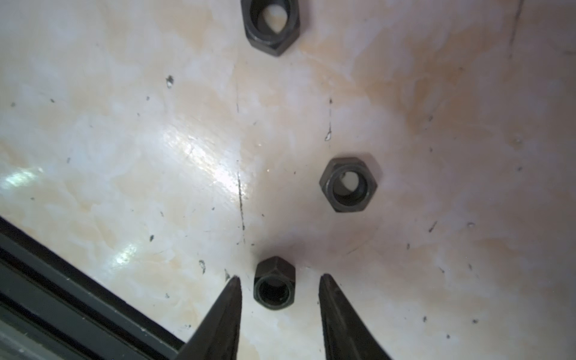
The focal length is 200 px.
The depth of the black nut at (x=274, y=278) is 0.097 metres.
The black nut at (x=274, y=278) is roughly 0.020 metres across.
